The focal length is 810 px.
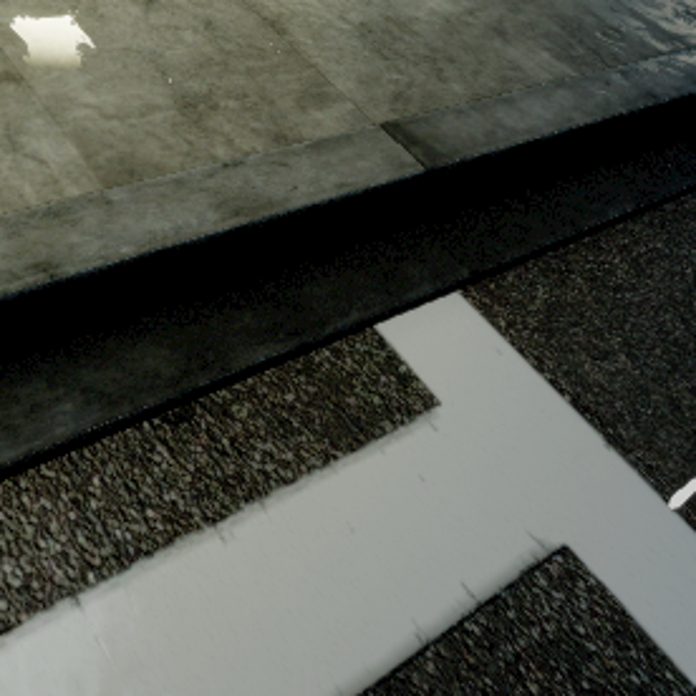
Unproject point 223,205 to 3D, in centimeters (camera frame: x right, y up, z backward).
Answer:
(-44, 50, -274)

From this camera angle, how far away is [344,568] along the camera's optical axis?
2337 millimetres

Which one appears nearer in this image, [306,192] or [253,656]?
[253,656]

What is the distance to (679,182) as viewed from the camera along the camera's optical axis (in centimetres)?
417

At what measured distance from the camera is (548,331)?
10.7 feet

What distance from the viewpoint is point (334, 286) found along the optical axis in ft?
9.74

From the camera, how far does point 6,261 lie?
2.31 m

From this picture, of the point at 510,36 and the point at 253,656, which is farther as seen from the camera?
the point at 510,36

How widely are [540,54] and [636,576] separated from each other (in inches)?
110

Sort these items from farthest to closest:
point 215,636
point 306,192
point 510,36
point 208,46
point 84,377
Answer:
point 510,36, point 208,46, point 306,192, point 84,377, point 215,636

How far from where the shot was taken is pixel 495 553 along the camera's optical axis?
8.28 feet

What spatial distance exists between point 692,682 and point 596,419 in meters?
0.90

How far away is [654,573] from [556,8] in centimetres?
339

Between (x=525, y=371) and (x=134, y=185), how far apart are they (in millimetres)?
1571

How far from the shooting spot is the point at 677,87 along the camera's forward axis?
4.39 m

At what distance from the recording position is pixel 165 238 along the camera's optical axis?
8.40 ft

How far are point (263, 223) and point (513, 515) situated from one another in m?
1.27

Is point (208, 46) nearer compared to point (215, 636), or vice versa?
point (215, 636)

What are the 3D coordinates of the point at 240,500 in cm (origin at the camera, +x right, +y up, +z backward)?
(-33, -44, -237)

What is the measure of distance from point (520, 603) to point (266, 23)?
2736 millimetres

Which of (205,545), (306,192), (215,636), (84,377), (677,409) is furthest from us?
(677,409)

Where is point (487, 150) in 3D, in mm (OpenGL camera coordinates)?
(577, 852, -3464)

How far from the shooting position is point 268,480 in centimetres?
244
